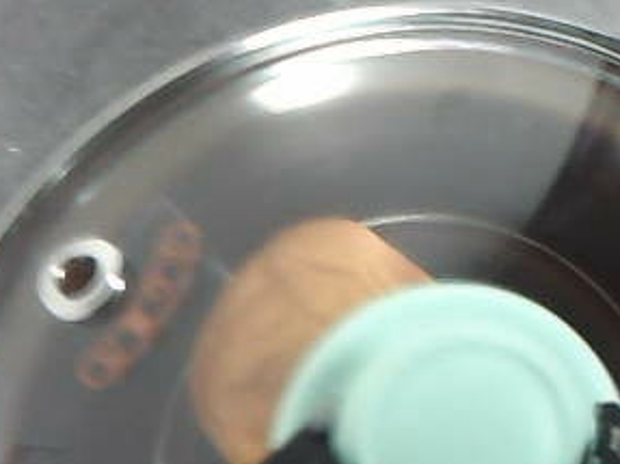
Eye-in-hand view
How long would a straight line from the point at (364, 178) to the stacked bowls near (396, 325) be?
I can't see the stacked bowls here.
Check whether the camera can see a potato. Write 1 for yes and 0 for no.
1
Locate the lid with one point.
(413, 335)
